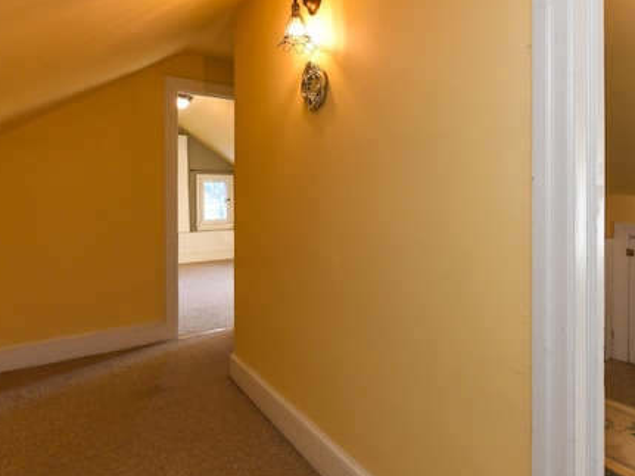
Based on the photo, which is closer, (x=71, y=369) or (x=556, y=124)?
(x=556, y=124)

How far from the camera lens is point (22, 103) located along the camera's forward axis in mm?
2312

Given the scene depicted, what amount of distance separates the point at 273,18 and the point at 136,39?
0.70 m

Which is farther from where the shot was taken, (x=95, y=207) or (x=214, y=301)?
(x=214, y=301)

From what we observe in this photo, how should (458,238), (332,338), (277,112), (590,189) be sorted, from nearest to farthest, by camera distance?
(590,189) < (458,238) < (332,338) < (277,112)

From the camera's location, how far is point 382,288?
4.79 feet

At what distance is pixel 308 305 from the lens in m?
1.93

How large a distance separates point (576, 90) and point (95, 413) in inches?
101

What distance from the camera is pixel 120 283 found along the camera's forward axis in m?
3.40

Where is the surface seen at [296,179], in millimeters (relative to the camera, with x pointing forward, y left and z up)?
(2008, 91, 266)

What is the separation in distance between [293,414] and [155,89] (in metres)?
2.69

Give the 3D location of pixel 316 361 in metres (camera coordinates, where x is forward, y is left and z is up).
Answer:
(1.88, 0.00, -0.54)

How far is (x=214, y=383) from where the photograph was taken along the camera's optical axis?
2713 millimetres

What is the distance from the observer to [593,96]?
914mm

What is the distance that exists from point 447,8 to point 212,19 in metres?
1.94

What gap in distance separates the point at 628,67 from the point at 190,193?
23.0 feet

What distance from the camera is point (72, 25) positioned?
161 cm

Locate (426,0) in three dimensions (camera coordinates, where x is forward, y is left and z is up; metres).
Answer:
(1.25, -0.31, 0.67)

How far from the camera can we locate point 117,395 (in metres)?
2.56

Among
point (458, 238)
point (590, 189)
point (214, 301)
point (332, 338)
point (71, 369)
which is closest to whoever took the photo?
point (590, 189)

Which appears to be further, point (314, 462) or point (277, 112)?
point (277, 112)

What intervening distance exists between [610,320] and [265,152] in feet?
8.46

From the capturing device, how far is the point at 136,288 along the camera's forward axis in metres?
3.47
